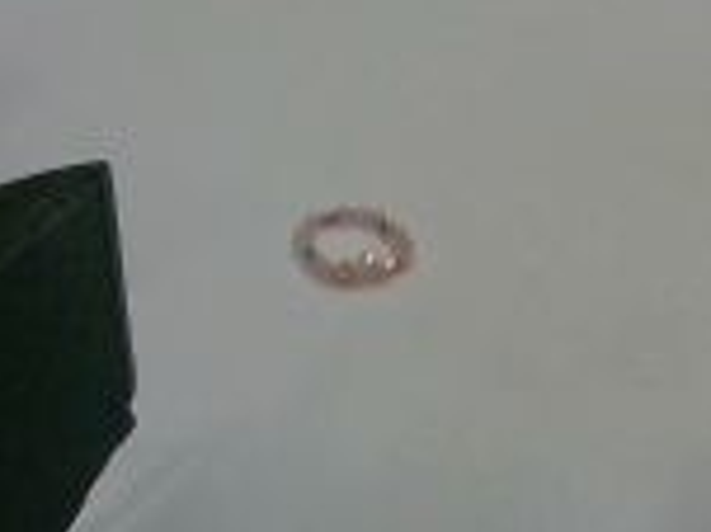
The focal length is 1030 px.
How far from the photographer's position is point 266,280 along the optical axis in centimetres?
25.2

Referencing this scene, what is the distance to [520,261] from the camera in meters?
0.251

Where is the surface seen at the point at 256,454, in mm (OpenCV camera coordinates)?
(-19, 38, 219)

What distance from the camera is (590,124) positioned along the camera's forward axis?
0.286m

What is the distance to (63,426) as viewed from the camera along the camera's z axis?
84 mm

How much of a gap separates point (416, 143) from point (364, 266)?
48mm

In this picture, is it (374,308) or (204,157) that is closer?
(374,308)

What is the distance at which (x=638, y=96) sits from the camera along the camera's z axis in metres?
0.294

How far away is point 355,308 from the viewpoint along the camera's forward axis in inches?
9.62

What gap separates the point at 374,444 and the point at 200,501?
0.035 meters

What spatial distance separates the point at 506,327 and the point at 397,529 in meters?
0.056

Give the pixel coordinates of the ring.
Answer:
(360, 242)

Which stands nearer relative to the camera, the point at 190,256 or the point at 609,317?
the point at 609,317

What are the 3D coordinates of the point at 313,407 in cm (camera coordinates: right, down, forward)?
(-0.8, 3.0, 22.6)

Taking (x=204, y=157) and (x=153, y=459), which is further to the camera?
(x=204, y=157)

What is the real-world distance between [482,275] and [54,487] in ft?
0.572

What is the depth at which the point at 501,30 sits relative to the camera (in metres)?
0.319

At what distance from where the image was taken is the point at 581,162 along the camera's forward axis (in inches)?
10.81
